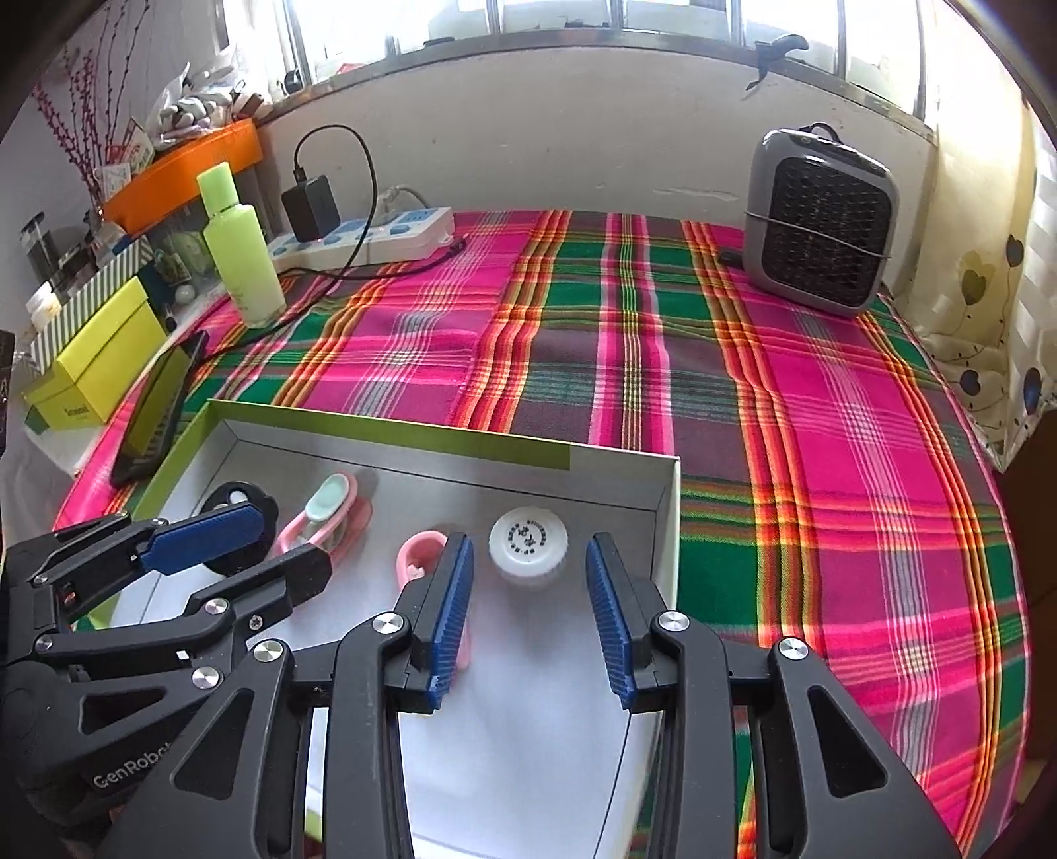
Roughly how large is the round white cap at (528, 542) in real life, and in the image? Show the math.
Actual size ≈ 2.7 cm
Opposite edges: (528, 507), (528, 586)
Size in the image = 586 − 507 = 79 px
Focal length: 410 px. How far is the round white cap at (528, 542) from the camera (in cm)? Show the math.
Distance from the camera = focal length × actual size ÷ size in the image = 410 × 2.7 ÷ 79 = 14.0 cm
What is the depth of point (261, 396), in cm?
22.9
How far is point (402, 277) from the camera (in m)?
0.31
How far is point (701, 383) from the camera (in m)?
0.20
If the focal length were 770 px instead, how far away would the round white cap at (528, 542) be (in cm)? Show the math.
Distance from the camera = focal length × actual size ÷ size in the image = 770 × 2.7 ÷ 79 = 26.3 cm
